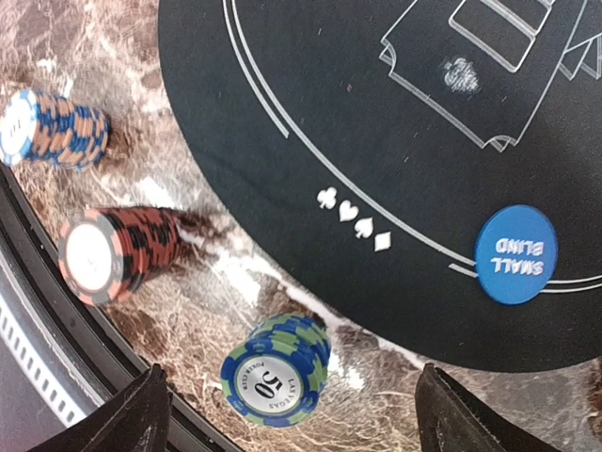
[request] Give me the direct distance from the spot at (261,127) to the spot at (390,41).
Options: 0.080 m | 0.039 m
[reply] 0.080 m
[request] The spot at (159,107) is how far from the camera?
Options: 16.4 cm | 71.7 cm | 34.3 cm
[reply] 16.4 cm
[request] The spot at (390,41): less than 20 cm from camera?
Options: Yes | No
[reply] Yes
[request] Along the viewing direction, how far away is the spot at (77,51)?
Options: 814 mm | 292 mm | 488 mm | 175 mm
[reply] 175 mm
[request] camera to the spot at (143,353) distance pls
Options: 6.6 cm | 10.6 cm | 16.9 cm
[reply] 16.9 cm
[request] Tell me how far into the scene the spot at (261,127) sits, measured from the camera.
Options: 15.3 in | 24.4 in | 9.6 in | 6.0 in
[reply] 6.0 in
